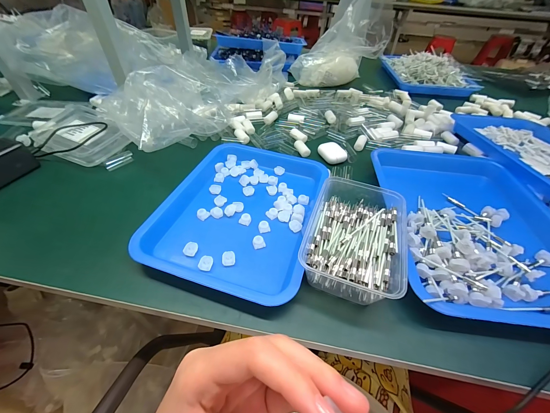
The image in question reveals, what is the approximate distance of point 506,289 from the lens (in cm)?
30.3

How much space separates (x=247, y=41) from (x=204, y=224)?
2.604 ft

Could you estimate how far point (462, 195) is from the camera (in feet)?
1.519

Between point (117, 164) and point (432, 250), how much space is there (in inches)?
21.32

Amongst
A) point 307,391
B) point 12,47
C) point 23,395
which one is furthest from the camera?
point 23,395

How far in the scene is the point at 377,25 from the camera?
602mm

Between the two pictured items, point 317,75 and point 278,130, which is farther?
point 317,75

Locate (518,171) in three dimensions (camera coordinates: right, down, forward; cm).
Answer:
(45.5, -6.4, 44.6)

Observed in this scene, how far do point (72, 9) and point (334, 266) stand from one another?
83.8cm

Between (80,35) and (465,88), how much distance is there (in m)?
1.166

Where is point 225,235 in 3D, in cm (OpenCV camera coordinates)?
(-7.3, 4.3, 35.3)

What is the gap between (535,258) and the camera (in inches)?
13.45

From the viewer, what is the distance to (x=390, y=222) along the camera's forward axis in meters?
0.317

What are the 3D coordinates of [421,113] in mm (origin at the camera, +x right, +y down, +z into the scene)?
(394, -248, 643)

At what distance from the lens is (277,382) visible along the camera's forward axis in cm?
10.2

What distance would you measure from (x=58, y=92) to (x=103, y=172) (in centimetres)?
49.2

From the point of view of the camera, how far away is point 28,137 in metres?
0.489

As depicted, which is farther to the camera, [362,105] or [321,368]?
[362,105]

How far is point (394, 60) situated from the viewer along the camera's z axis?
92.1cm

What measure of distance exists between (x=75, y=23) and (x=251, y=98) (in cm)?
46.5

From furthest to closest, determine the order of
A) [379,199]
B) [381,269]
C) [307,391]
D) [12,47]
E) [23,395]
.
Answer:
1. [23,395]
2. [12,47]
3. [379,199]
4. [381,269]
5. [307,391]

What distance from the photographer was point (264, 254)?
33.3 centimetres
